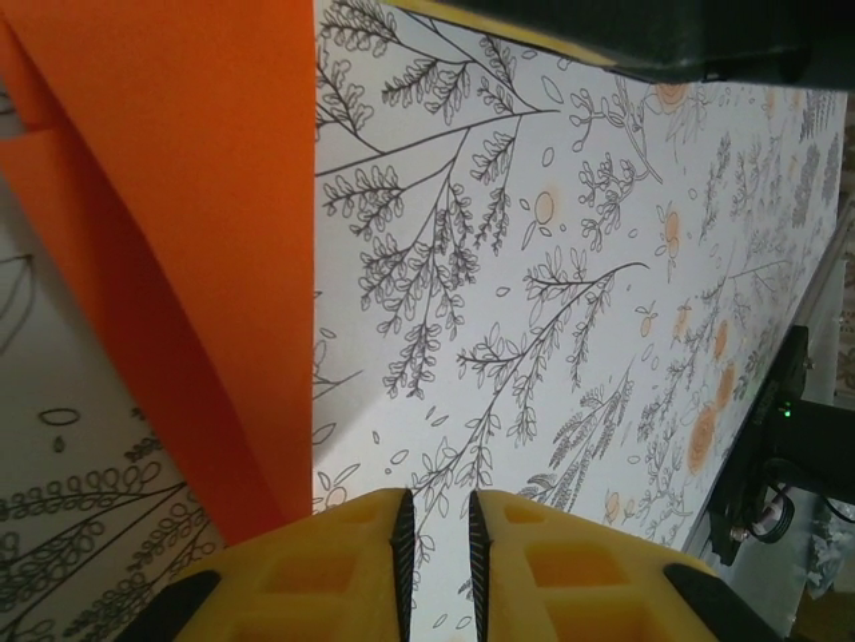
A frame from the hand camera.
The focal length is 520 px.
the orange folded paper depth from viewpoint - 7.2 centimeters
